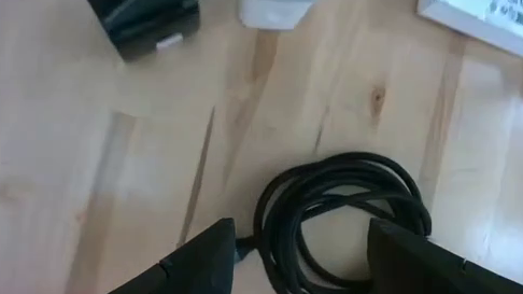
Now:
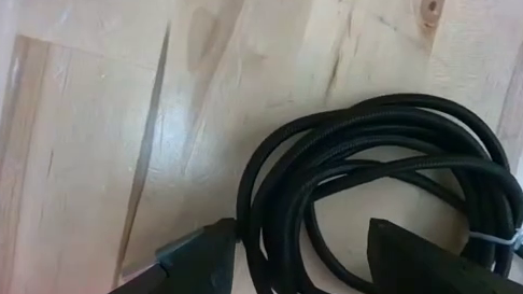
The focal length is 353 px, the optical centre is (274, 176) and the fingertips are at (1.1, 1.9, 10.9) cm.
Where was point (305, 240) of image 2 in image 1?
[296, 250]
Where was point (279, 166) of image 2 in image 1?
[280, 199]
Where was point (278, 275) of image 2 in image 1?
[285, 275]
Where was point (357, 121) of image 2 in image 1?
[330, 169]
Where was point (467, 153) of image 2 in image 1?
[396, 190]
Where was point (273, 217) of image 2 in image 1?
[277, 233]
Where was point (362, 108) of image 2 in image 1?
[333, 161]
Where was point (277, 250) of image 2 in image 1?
[280, 255]
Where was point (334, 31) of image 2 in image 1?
[318, 114]
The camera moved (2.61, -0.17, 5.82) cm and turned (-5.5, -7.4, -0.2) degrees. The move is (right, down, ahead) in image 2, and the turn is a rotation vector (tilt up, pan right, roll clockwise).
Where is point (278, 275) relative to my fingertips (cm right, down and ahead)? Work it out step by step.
In image 1: (285, 275)
Lens distortion: small
Without the rotation = (285, 275) rotated by (5.5, 7.4, 0.2) degrees = (330, 240)
Disparity in x = 330 − 278 = 52 px
Pixels from centre = 330 − 274 = 56 px
Depth = (focal length × move right − pixels from centre × move ahead) ÷ disparity = (353 × 2.61 − 56 × 5.82) ÷ 52 = (921.33 − 325.92) ÷ 52 = 595.41 ÷ 52 = 11.5 cm
Right of the camera = (x − centre x) × depth ÷ focal length = (278 − 274) × 11.5 ÷ 353 = 0.1 cm
Down from the camera = (y − centre y) × depth ÷ focal length = (275 − 176) × 11.5 ÷ 353 = 3.2 cm
From the fingertips = (right, down, depth) − fingertips = (0.1, 3.2, 11.5) − (1.1, 1.9, 10.9) = (-1.0, 1.3, 0.6) cm
Would the fingertips close on that exact spot? maybe
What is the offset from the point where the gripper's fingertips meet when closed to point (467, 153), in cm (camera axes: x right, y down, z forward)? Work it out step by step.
In image 1: (396, 190)
Lens distortion: small, but the parallax is too slight for a reliable depth
Depth ≈ 11.8 cm
Right of the camera = (x − centre x) × depth ÷ focal length = (467 − 274) × 11.8 ÷ 353 = 6.5 cm
Down from the camera = (y − centre y) × depth ÷ focal length = (153 − 176) × 11.8 ÷ 353 = -0.8 cm
From the fingertips = (right, down, depth) − fingertips = (6.5, -0.8, 11.8) − (1.1, 1.9, 10.9) = (5.4, -2.7, 0.9) cm
Would the fingertips close on that exact spot? no
